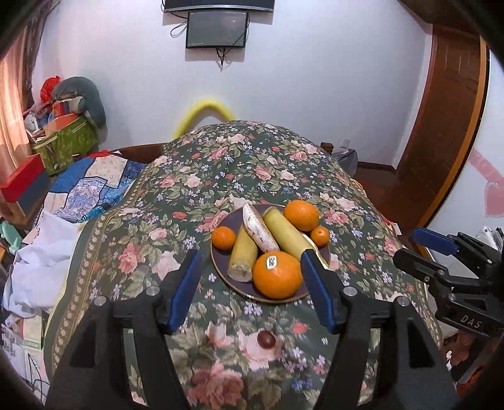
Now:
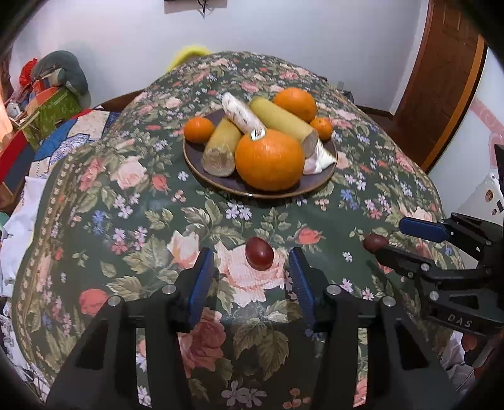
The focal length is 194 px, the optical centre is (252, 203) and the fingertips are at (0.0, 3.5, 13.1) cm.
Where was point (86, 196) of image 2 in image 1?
[131, 282]
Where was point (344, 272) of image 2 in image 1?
[321, 351]
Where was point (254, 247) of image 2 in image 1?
[263, 337]
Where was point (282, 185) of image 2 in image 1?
[285, 295]
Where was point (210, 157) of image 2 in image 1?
[235, 270]
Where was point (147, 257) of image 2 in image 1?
[191, 339]
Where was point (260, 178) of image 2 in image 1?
[271, 293]
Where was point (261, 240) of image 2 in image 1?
[268, 332]
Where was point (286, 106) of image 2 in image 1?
[294, 221]
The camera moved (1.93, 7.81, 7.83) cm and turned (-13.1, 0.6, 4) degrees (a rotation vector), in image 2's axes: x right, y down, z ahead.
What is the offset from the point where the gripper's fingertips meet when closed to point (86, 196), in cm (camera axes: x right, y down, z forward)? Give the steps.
Same point in image 1: (131, 282)
Lens distortion: too large to triangulate
Estimated depth: about 16.0 cm
Right of the camera: about -18.9 cm
Down from the camera: about -0.8 cm
From the fingertips = (right, down, depth) - fingertips = (-18.9, -0.8, 16.0) - (0.0, 3.5, 13.1) = (-18.9, -4.3, 2.9) cm
Between the fingers? no
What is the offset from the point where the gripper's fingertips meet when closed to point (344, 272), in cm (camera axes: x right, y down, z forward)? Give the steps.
Same point in image 1: (321, 351)
Lens distortion: too large to triangulate
Estimated depth: about 14.3 cm
Right of the camera: about 7.8 cm
Down from the camera: about 5.8 cm
From the fingertips = (right, down, depth) - fingertips = (7.8, 5.8, 14.3) - (0.0, 3.5, 13.1) = (7.8, 2.3, 1.2) cm
Between the fingers? no
